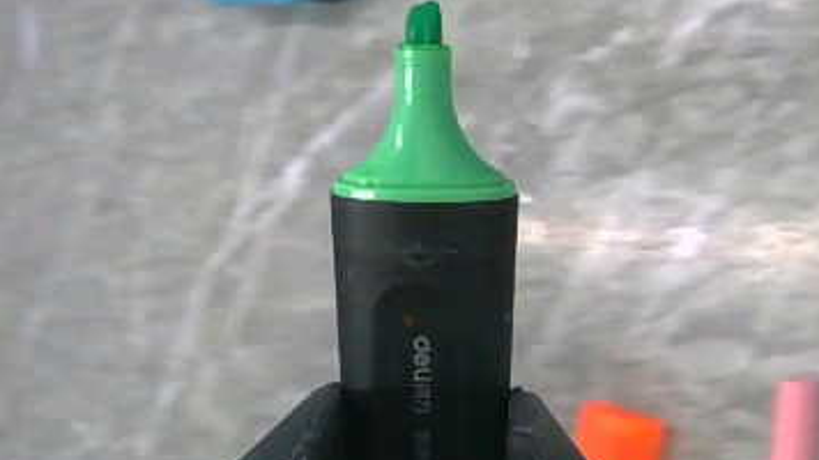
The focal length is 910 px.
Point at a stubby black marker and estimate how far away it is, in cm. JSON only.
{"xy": [422, 286], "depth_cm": 12.8}
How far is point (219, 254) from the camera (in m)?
0.427
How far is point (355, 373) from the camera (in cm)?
13.5
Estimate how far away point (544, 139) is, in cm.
32.4
